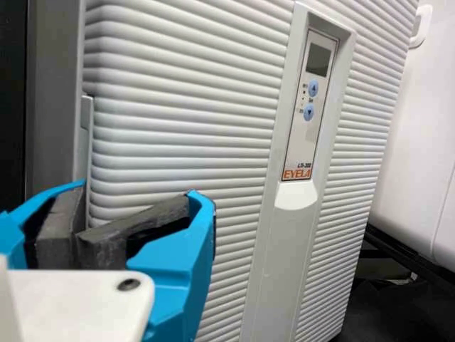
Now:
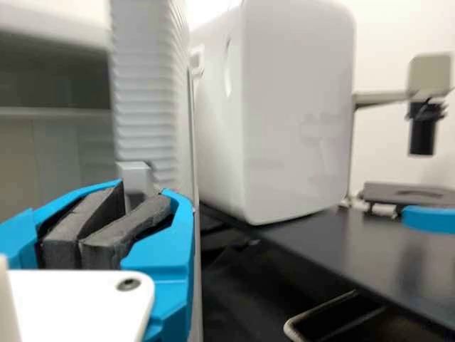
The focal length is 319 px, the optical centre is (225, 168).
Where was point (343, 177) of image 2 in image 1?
out of view
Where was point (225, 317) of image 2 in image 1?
out of view
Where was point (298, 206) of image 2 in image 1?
out of view
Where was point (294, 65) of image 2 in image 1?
out of view
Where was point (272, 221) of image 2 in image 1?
out of view
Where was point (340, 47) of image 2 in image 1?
out of view
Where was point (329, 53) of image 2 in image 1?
out of view
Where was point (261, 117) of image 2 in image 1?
out of view
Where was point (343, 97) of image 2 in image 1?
out of view
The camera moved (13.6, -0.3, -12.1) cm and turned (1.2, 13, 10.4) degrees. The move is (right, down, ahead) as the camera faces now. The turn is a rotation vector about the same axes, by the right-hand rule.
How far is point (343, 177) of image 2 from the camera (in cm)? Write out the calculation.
Match in image 1: out of view, so can't triangulate
Estimated depth ≈ 60.4 cm
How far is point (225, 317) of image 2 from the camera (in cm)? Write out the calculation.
Match in image 1: out of view, so can't triangulate
Estimated depth ≈ 45.3 cm
